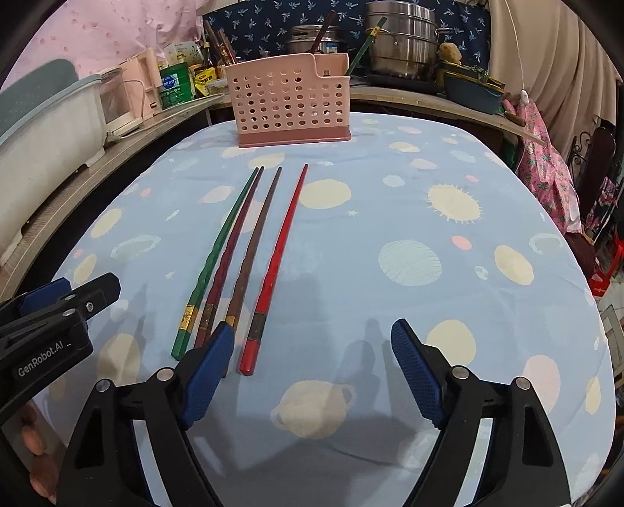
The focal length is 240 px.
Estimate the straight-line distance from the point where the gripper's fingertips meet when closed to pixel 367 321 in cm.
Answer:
3.5

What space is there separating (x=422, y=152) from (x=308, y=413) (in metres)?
0.35

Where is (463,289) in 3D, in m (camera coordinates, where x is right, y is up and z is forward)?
(0.108, -0.020, 0.151)

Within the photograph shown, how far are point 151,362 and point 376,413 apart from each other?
0.478 feet

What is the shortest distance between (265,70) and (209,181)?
183mm

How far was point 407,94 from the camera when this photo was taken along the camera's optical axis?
57.2 cm

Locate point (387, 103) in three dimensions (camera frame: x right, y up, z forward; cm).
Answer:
(20.4, 44.0, 54.2)

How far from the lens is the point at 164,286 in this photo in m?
0.17

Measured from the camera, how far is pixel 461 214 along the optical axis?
0.21 meters

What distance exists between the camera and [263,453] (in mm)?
94

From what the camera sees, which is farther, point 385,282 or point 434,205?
point 434,205

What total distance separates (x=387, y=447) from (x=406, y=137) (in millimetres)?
423

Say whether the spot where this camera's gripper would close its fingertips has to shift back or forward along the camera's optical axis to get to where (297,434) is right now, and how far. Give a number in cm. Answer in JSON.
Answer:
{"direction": "back", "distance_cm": 2.8}

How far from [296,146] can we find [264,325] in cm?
28.3

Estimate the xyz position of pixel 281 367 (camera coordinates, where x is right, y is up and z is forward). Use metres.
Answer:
(-0.018, -0.060, 0.128)

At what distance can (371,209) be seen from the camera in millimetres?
217

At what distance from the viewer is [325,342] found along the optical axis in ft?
0.45

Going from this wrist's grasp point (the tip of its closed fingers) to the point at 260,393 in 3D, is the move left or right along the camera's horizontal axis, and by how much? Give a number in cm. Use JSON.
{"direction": "left", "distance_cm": 3.1}

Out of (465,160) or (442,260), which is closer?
(442,260)

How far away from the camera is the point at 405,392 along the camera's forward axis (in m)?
0.11

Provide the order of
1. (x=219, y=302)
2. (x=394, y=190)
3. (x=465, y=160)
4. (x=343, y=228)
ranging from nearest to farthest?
1. (x=219, y=302)
2. (x=343, y=228)
3. (x=394, y=190)
4. (x=465, y=160)

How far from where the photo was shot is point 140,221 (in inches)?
9.45

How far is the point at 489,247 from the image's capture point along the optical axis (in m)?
0.17

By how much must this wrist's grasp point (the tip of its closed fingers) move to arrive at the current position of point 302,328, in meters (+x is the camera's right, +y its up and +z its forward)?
(-0.008, -0.004, 0.014)

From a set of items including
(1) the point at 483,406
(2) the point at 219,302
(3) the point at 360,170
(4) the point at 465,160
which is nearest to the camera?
(1) the point at 483,406

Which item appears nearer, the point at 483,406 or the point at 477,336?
the point at 483,406

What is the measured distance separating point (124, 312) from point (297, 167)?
24.7 centimetres
